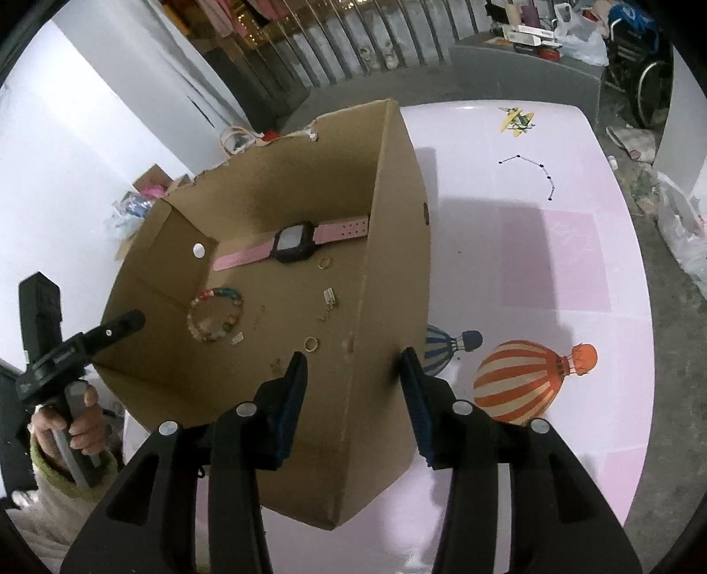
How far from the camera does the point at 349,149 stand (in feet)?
0.602

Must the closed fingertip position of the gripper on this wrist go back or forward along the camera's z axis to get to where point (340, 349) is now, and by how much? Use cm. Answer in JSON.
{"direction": "forward", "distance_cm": 7.5}

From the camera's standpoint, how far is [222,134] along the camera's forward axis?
3.487ft

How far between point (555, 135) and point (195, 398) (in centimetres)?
48.6

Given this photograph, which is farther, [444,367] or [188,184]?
[188,184]

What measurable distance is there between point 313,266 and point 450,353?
144mm

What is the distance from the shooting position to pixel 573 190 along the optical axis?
17.4 cm

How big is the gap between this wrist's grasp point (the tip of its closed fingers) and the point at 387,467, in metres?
0.053

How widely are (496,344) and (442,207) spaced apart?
12.9 centimetres

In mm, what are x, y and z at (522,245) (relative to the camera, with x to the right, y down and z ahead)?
(135, -37, 180)

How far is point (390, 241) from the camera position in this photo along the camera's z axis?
12.1 centimetres

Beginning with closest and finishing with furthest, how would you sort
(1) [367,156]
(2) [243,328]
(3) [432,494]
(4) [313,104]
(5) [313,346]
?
(3) [432,494]
(1) [367,156]
(5) [313,346]
(2) [243,328]
(4) [313,104]

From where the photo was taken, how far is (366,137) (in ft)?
0.562

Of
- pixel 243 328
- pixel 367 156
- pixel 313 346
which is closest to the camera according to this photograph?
pixel 367 156

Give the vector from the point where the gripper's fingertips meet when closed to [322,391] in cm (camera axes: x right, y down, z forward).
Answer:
(-2.2, 3.8, 6.6)

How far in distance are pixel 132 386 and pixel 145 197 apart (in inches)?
48.07

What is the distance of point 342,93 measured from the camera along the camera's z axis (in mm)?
1529

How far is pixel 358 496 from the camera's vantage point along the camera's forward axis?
0.084 metres

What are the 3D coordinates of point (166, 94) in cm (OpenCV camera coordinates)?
(-81.2, -87.6, 74.6)

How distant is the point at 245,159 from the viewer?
204 millimetres

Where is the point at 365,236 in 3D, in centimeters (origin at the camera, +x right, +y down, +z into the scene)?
(1.3, -5.1, 23.9)

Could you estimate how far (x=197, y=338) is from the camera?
273mm

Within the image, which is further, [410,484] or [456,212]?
[456,212]

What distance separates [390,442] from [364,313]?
0.066 m

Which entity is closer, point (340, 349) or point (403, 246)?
point (403, 246)

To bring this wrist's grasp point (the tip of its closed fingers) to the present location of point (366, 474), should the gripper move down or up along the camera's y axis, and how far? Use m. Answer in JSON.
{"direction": "down", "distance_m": 0.036}

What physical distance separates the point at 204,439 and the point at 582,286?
23.5 centimetres
